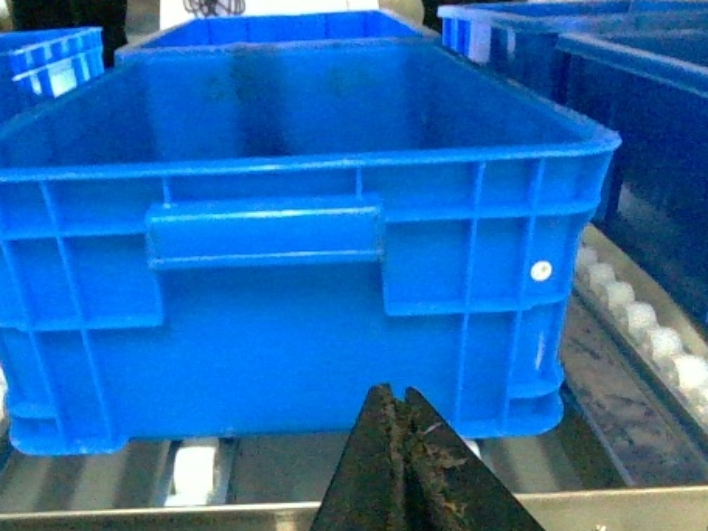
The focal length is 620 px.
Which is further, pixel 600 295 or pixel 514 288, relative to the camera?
pixel 600 295

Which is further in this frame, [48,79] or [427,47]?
[48,79]

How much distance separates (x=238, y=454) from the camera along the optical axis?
1.166 feet

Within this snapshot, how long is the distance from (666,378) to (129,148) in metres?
0.48

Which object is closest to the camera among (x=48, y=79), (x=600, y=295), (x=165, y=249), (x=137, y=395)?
(x=165, y=249)

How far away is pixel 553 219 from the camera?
29.2cm

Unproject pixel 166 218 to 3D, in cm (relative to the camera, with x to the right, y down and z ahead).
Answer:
(-8.0, -2.0, 26.0)

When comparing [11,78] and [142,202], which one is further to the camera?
[11,78]

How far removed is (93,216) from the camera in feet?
0.88

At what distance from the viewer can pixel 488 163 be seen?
0.27 metres

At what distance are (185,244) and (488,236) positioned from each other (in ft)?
0.45

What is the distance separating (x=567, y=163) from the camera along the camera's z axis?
0.28 m

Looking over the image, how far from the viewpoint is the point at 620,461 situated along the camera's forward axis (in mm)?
308

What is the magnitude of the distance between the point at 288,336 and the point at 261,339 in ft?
0.04

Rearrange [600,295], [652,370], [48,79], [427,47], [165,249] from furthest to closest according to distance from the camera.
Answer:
[48,79], [427,47], [600,295], [652,370], [165,249]

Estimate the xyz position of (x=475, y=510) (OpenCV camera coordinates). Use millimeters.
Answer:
(14, 29, 72)

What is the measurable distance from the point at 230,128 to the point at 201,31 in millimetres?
449

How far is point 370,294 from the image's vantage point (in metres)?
0.29

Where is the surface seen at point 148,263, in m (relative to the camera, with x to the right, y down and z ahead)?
(-0.090, -0.001, 0.266)

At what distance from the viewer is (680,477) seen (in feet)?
1.00

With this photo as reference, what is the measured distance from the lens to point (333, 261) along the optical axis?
0.884 feet

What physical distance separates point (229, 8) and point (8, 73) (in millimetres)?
826

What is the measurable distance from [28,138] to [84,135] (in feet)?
0.31
